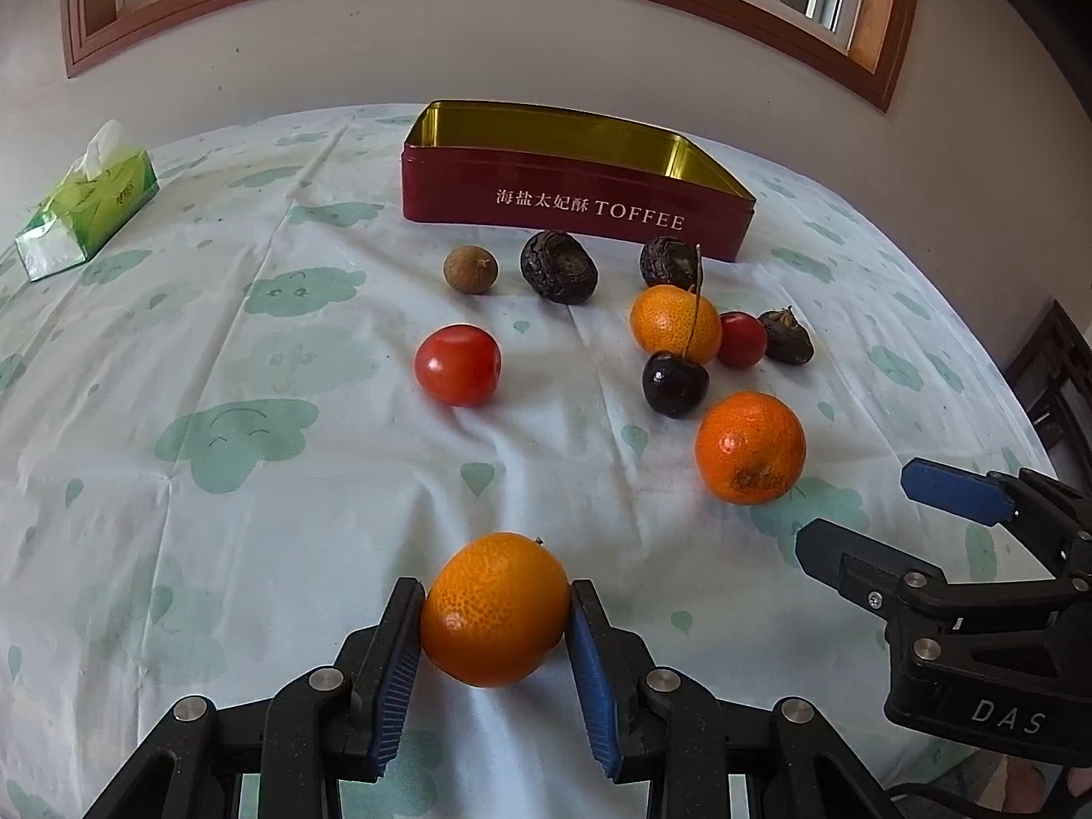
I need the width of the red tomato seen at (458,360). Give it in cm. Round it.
Around 3cm
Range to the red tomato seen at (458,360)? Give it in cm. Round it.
Around 16cm
